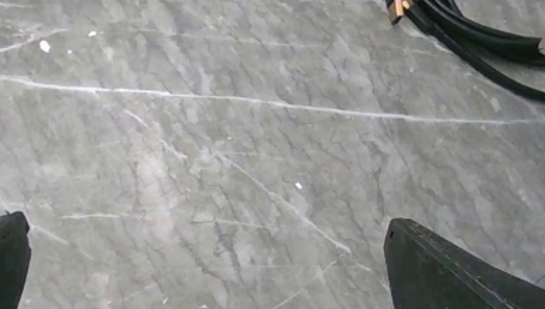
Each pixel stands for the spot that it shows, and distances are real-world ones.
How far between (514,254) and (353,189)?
99 mm

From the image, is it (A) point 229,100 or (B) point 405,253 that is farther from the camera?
(A) point 229,100

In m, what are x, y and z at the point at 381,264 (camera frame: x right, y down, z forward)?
(0.060, 0.061, 0.346)

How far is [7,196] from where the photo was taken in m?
0.327

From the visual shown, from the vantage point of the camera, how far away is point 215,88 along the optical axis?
0.366m

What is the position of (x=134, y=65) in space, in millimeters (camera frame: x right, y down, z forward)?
(-83, -53, 363)

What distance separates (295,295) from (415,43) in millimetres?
177

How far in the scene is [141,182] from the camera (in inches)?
13.43

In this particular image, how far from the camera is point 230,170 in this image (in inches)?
13.81

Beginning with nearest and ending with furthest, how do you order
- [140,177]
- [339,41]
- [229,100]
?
[140,177] → [229,100] → [339,41]

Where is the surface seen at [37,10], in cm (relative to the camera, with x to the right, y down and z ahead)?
(-14.4, -8.8, 36.6)

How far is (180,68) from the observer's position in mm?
367

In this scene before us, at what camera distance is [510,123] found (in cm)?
38.7

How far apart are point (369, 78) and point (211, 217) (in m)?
0.131

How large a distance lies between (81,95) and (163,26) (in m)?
0.067

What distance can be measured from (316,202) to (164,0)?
15.7 cm

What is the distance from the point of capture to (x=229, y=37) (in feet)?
1.242

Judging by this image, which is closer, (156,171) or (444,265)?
(444,265)

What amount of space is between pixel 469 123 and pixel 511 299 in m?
0.303

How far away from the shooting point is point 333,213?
352 mm

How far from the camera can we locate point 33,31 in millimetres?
361

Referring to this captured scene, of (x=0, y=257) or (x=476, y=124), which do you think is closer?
(x=0, y=257)

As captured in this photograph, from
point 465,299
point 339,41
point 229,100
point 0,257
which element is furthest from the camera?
point 339,41
